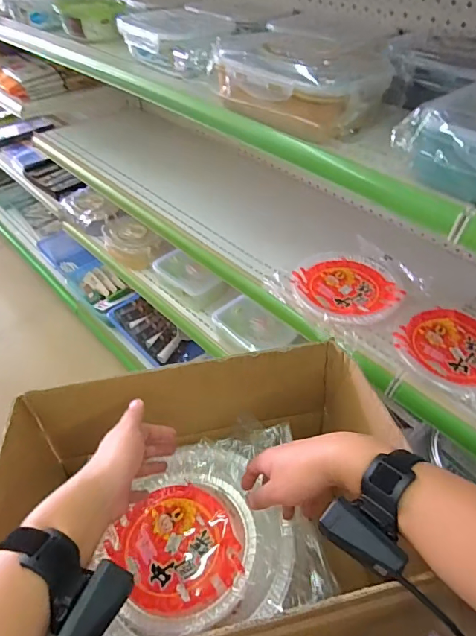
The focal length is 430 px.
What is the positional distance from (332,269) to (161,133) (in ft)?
3.068

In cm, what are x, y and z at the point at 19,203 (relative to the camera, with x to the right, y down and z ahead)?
(-123.5, -64.6, 241.2)

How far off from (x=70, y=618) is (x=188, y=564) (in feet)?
0.735

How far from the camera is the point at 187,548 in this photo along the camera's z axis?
1.768 ft

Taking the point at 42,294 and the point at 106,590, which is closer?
the point at 106,590

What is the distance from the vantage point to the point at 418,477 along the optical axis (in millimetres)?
356

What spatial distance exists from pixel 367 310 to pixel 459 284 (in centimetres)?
27.8

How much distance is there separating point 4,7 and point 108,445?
1.119 metres

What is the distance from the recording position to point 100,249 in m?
1.409

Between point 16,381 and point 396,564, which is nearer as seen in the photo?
point 396,564

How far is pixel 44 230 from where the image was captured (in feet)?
7.411

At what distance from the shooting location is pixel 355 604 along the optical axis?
0.343m

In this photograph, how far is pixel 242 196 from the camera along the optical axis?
1.021 metres

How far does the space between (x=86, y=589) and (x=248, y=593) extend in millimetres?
218

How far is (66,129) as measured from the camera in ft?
4.689

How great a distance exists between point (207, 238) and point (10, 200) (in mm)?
2053

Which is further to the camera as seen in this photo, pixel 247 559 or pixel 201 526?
pixel 201 526

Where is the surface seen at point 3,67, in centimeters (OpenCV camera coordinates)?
(-73.6, -78.5, 133.8)

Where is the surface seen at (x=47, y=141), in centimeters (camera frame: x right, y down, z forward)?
(-58.1, -54.0, 130.4)

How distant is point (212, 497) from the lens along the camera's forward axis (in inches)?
22.81

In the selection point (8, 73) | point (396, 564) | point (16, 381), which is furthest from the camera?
point (16, 381)

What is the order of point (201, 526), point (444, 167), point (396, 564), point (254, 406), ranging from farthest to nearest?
point (254, 406) > point (201, 526) > point (444, 167) > point (396, 564)

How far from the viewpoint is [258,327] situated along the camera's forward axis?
40.01 inches
